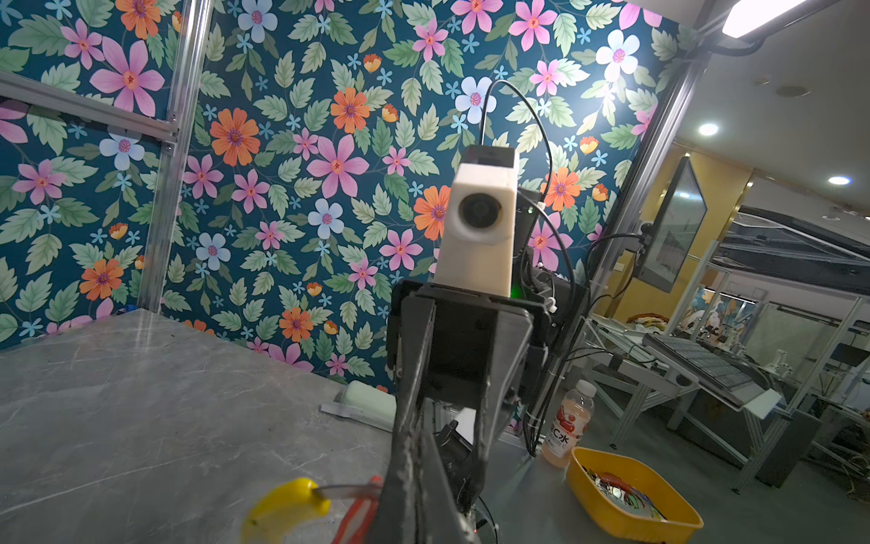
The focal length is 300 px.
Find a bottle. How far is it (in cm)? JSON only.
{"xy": [569, 424], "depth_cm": 69.9}
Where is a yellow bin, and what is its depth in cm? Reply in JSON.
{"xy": [626, 526], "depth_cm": 56.8}
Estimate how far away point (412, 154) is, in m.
0.696
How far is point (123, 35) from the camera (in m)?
0.552
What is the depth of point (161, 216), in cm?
72.9
